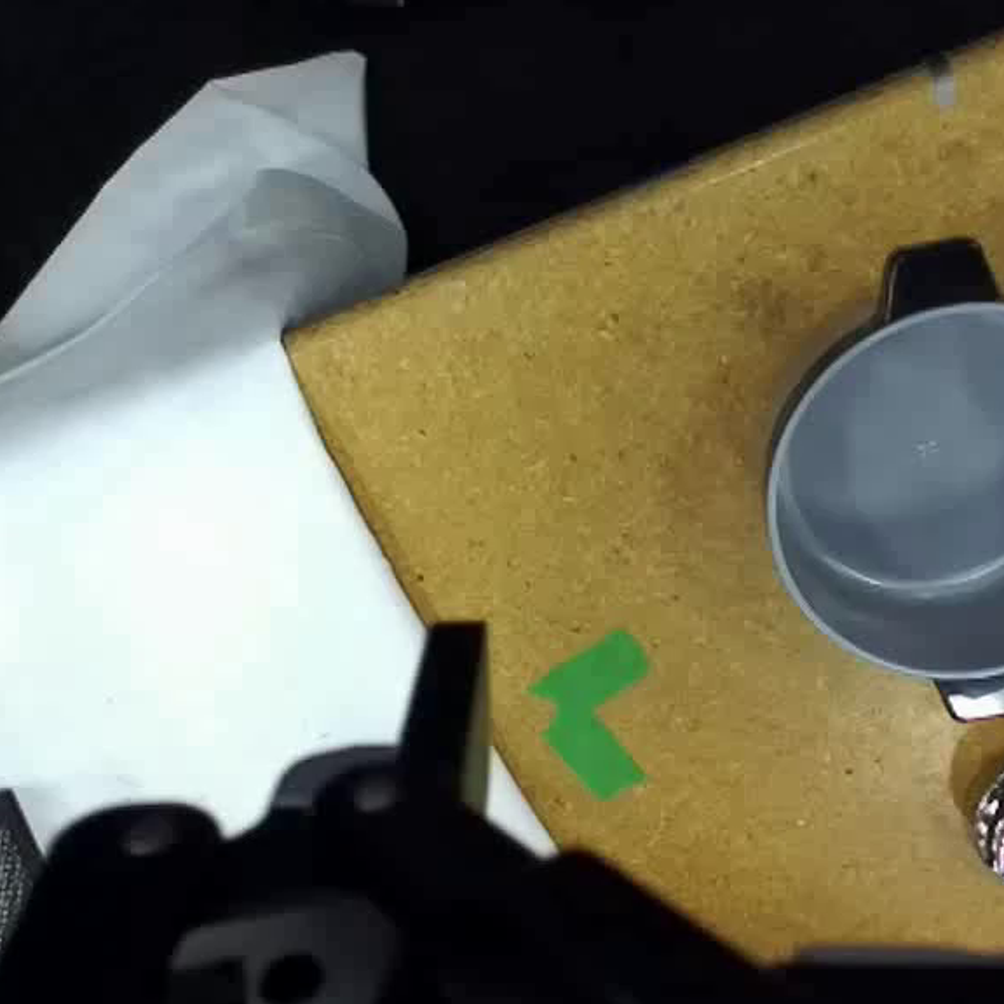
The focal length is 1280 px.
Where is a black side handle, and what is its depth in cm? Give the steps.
Location: (933, 271)
Endpoints: (882, 288), (987, 266)
Apparent size = sqrt((987 - 882)**2 + (288 - 266)**2) = 107 px
Physical size ~ 3.1 cm
Distance = focal length * physical size / apparent size = 1280 * 3.1 / 107 = 37.1 cm
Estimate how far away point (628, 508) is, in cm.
47.6
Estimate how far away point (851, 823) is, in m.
0.52
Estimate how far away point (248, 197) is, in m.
1.07
